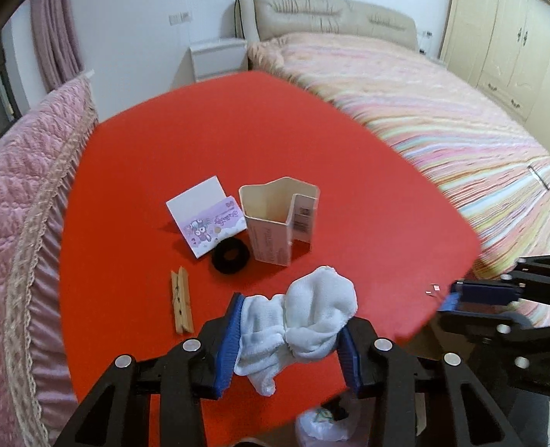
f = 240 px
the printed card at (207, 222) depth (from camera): 23.6 centimetres
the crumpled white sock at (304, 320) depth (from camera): 9.2 centimetres
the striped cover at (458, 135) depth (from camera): 53.0 centimetres
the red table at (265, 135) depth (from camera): 36.6 centimetres
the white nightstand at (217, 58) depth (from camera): 119.8 centimetres
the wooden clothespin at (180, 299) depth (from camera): 18.9 centimetres
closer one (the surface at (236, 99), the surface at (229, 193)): The surface at (229, 193)
